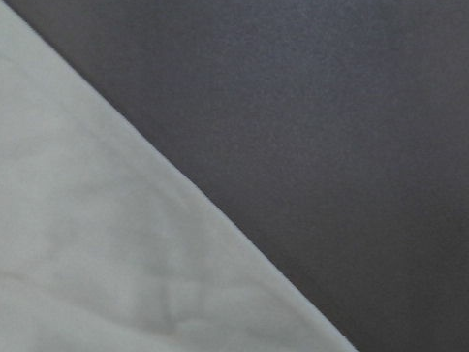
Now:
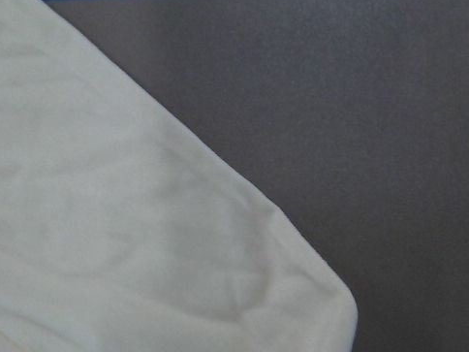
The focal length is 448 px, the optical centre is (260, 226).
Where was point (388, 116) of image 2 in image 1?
[345, 102]
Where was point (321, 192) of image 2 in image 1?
[273, 184]
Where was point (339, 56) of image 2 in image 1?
[293, 38]
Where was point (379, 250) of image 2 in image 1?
[337, 248]
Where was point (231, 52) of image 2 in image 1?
[175, 32]
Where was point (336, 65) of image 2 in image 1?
[290, 47]
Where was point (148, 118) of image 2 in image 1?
[82, 102]
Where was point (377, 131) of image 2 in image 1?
[334, 118]
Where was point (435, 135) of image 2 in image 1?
[396, 122]
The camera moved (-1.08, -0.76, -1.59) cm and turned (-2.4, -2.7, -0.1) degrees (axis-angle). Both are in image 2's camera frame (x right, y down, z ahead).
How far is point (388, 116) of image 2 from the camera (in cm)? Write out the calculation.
Match in image 1: (345, 102)
Lens distortion: small
Corrected for the turn = (345, 102) rotated by (2.4, 2.7, 0.1) degrees = (369, 80)
Disparity in y = 80 - 116 = -36 px
Pixels from centre = 80 - 226 = -146 px
Depth = (focal length · move down - pixels from centre · move ahead) / disparity = (448 · (-0.76) - (-146) · (-1.59)) / (-36) = (-340.48 - 232.14) / (-36) = -572.62 / (-36) = 15.9 cm
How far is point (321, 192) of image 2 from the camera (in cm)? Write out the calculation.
Match in image 1: (273, 184)
Lens distortion: small
Corrected for the turn = (273, 184) rotated by (2.4, 2.7, 0.1) degrees = (294, 165)
Disparity in x = 294 - 321 = -27 px
Pixels from centre = 294 - 260 = 34 px
Depth = (focal length · move right - pixels from centre · move ahead) / disparity = (448 · (-1.08) - 34 · (-1.59)) / (-27) = (-483.84 - (-54.06)) / (-27) = -429.78 / (-27) = 15.9 cm
